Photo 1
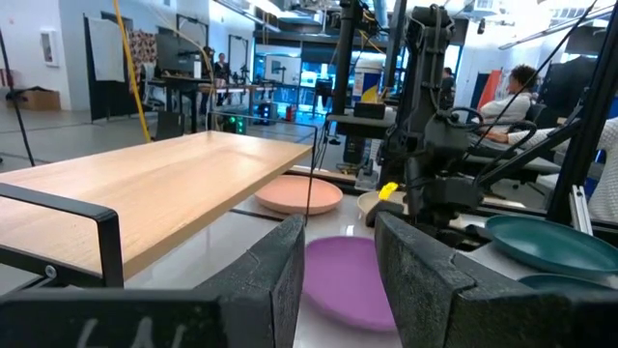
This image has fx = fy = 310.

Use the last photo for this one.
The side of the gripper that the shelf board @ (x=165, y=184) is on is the left.
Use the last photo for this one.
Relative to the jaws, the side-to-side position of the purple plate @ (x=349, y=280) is 4 cm right.
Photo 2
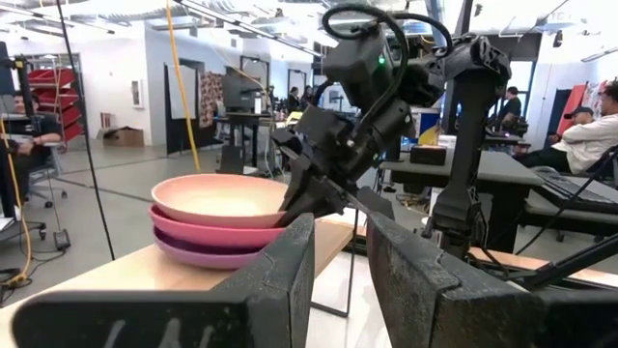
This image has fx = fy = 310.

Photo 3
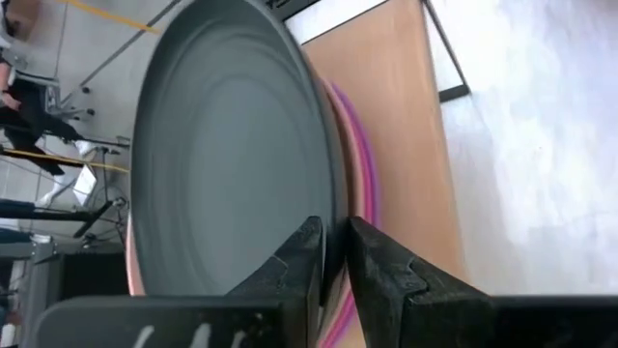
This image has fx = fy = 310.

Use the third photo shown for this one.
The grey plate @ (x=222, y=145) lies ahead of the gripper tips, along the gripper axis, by 8 cm.
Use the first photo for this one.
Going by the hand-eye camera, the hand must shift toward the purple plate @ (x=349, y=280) down.
